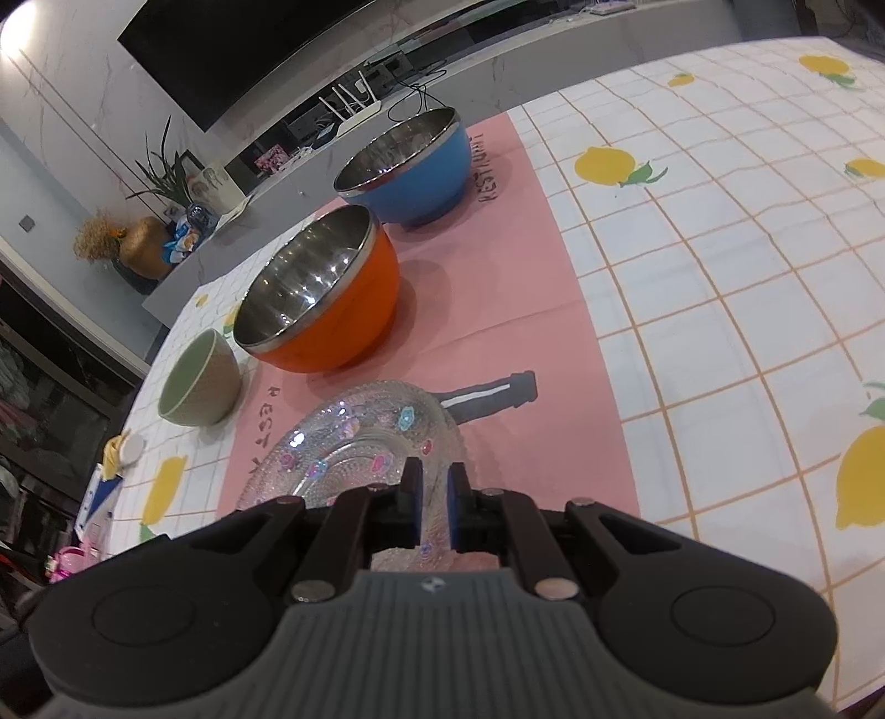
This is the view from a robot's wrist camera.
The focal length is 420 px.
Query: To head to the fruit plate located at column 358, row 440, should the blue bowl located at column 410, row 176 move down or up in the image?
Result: down
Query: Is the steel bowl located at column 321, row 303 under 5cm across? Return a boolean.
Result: false
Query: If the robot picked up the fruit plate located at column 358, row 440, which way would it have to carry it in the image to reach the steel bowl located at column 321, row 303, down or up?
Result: up
